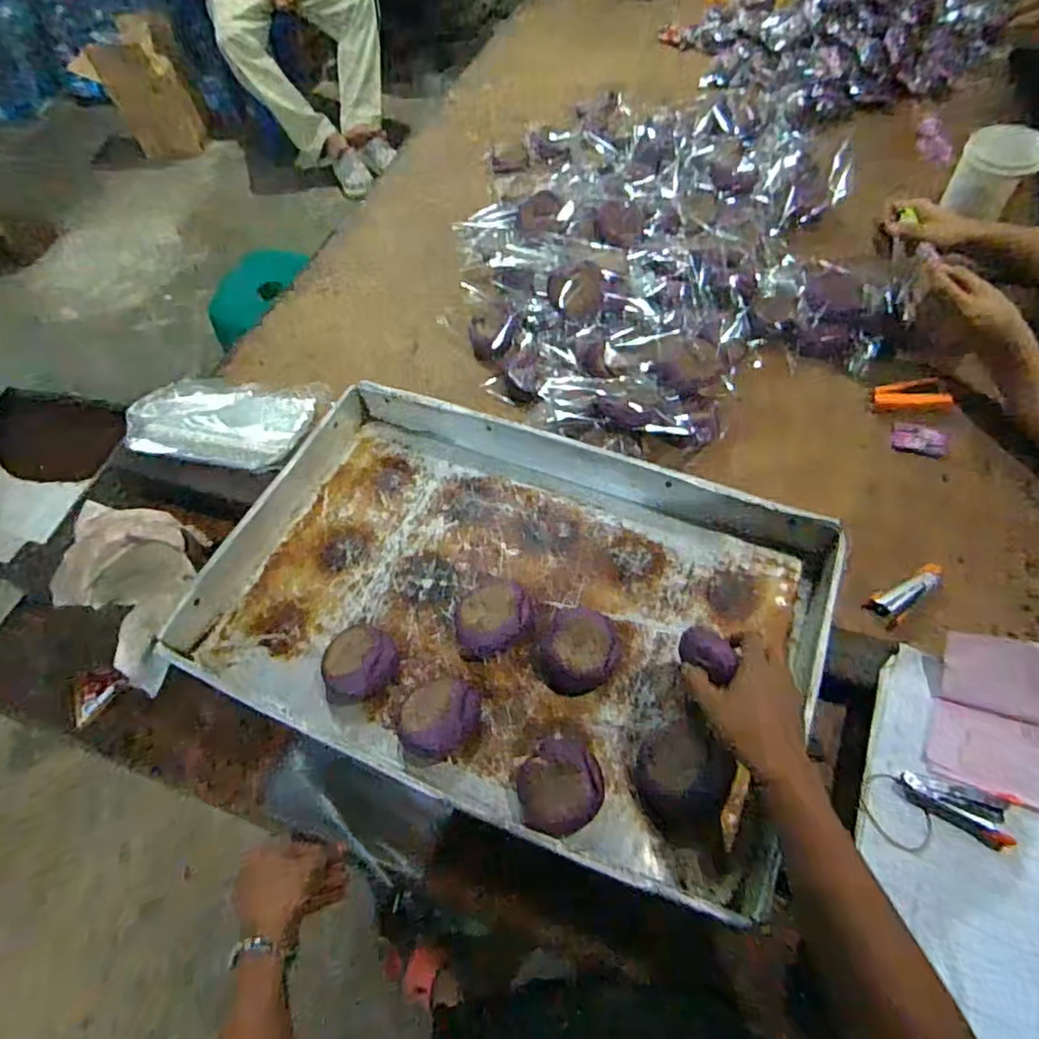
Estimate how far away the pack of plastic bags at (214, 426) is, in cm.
87.6
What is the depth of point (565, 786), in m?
0.569
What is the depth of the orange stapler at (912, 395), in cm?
87.9
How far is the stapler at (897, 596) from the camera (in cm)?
73.7
